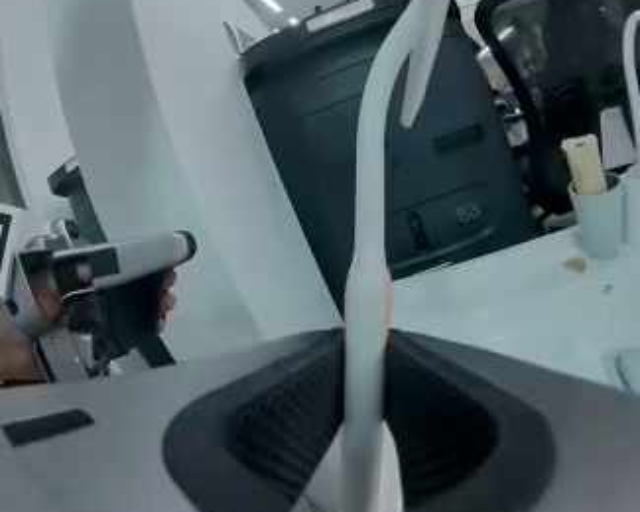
Measured from the camera, the closer of pixel 589,186 and pixel 93,162 is pixel 589,186.
The vector from the handle near 369,186 to pixel 209,60 has a length of 46.2 centimetres.
Measured in 3D, the distance from pixel 93,162 to pixel 268,89 is 35.8 centimetres.
In camera coordinates, the handle near 369,186 has a depth of 10.4 centimetres.
From the camera's viewpoint, the farther of pixel 469,323 and pixel 268,89 is pixel 268,89.
In camera coordinates, pixel 278,321 has a depth of 44.8 centimetres.
The distance from the camera to pixel 574,42 is 42.0 centimetres.
A string stretched from pixel 469,323 to pixel 574,42 would measure 69.2 centimetres.
